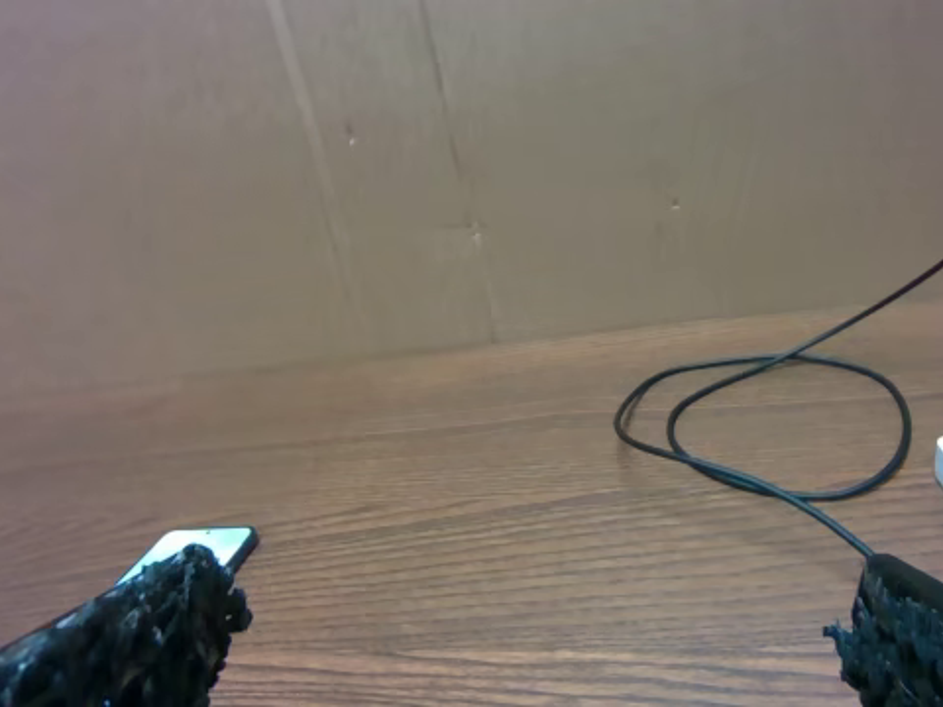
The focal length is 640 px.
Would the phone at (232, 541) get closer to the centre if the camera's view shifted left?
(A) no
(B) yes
B
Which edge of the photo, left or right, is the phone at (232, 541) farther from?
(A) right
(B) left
A
